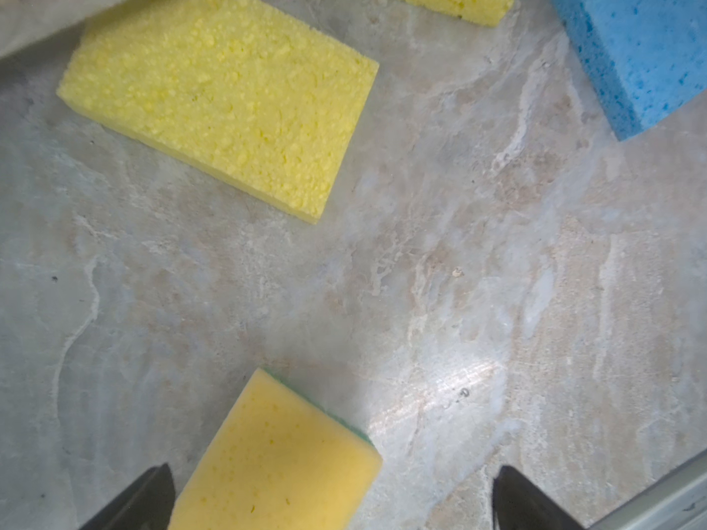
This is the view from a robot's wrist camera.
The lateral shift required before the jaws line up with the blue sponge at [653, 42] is 17.6 centimetres right.
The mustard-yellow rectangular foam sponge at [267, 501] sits 6.7 centimetres from the gripper's fingertips.
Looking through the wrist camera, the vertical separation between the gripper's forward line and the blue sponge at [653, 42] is 12.0 centimetres up.
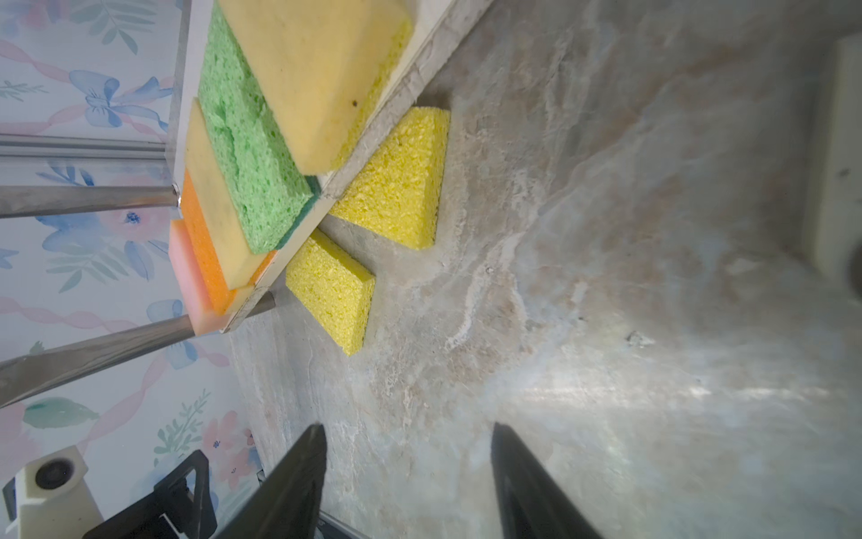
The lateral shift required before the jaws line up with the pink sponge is 21.9 centimetres left.
